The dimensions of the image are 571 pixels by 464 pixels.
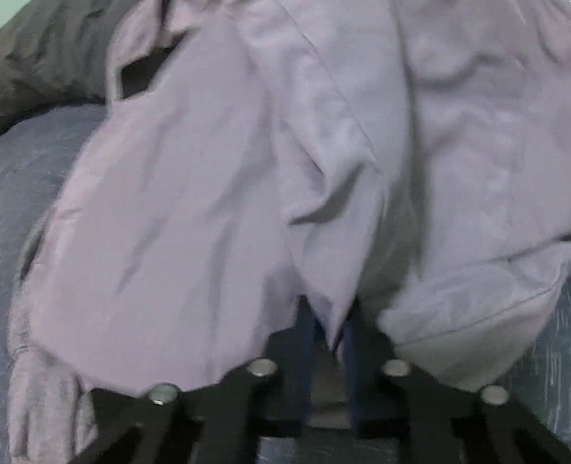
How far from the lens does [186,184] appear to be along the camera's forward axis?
0.14m

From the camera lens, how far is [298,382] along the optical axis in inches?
3.15

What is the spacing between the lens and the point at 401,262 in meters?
0.13

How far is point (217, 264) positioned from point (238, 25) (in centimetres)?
12.2

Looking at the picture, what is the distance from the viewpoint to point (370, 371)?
0.268ft

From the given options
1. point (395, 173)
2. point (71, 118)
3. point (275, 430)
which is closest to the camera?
point (275, 430)

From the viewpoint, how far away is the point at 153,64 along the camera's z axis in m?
0.20

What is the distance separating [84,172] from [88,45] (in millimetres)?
288

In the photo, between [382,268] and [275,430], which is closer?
[275,430]

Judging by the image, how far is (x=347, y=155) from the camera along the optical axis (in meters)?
0.11

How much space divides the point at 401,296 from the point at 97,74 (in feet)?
1.41

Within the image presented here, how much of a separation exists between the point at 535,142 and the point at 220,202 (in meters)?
0.16

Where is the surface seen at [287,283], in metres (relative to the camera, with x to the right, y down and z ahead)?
(0.001, 0.020, 0.126)

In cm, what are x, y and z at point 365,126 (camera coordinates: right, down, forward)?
(2.9, -4.0, 11.4)

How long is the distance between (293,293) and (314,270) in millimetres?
18

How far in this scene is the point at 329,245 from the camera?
0.371 ft

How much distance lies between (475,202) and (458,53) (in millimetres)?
77

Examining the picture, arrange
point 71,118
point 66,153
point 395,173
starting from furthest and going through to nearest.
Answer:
point 71,118 > point 66,153 > point 395,173

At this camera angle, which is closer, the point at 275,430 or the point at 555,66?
the point at 275,430

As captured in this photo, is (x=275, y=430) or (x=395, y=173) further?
(x=395, y=173)

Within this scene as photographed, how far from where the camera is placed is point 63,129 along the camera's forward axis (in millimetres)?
349

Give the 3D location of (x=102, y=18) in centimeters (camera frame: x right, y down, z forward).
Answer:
(-26.6, -28.5, 31.5)

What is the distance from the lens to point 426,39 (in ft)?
0.42
